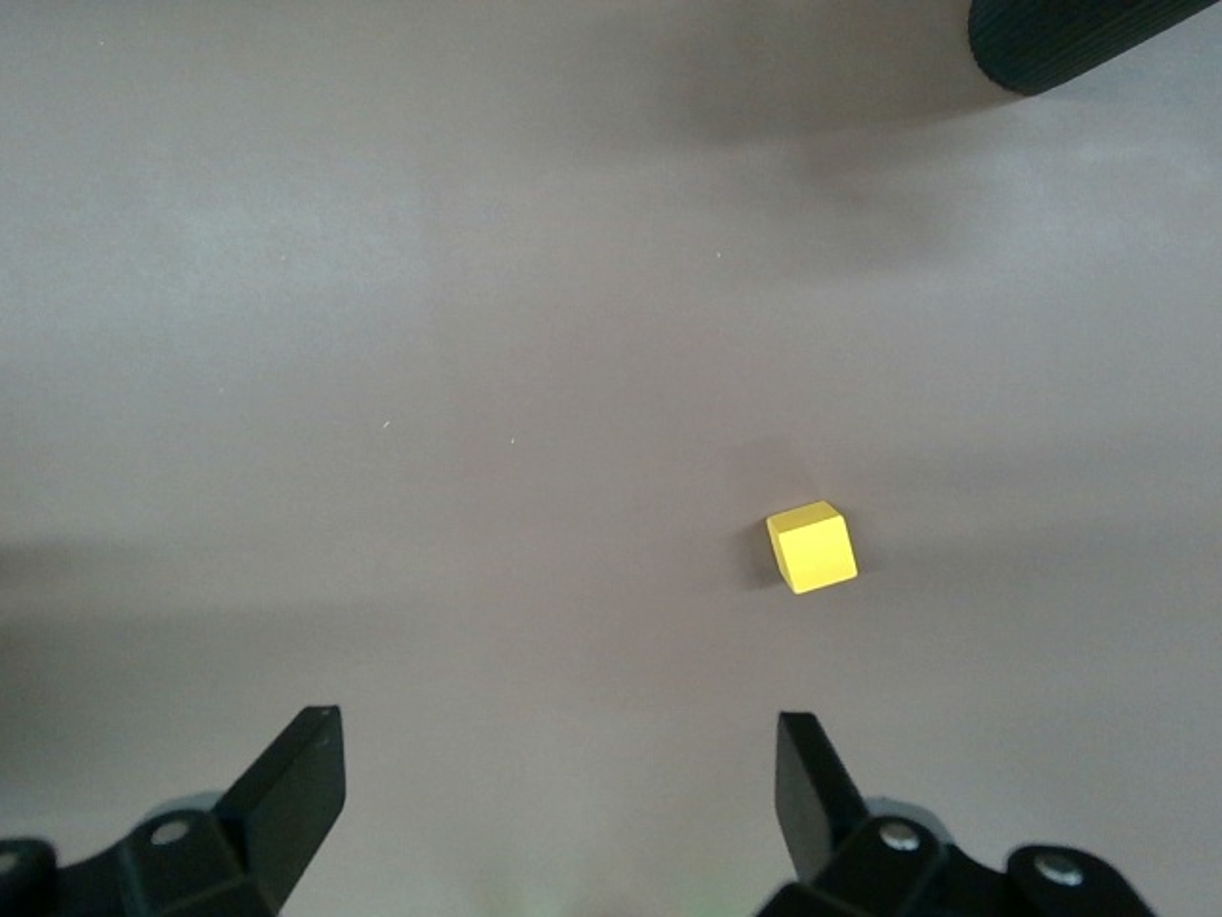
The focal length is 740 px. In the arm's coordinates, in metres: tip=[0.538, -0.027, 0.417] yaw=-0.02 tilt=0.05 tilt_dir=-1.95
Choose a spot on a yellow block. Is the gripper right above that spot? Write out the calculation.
Yellow block: pixel (812, 545)
Going straight down, the gripper lands at: (606, 450)
Gap right in the image ≈ 0.153 m
Gap up in the image ≈ -0.066 m
Image right, in the arm's axes = (cos(yaw), sin(yaw)) = (cos(-0.02), sin(-0.02)) = (1.000, -0.020)
Image up, in the arm's axes = (-sin(yaw), cos(yaw)) = (0.020, 1.000)
Move = gap right × image right + gap up × image up = 0.153 × (1.000, -0.020) + (-0.066) × (0.020, 1.000) = (0.152, -0.069) m
Target = tip + move = (0.538, -0.027) + (0.152, -0.069) = (0.690, -0.096) m
Length of the move = √(0.152² + (-0.069)²) = 0.167 m
Lined up (within 0.02 m)? 0.167 ≥ 0.02, so no
